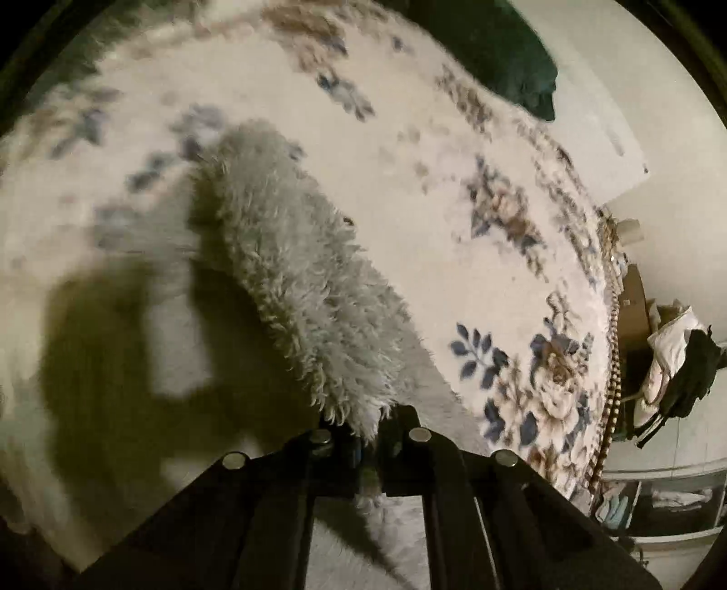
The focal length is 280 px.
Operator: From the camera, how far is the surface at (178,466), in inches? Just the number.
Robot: 5
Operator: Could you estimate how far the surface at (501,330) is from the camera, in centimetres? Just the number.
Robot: 30
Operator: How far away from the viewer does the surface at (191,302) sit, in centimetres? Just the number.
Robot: 16
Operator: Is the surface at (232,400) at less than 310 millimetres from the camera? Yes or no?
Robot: Yes.
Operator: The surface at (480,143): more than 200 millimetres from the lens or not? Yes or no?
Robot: Yes.
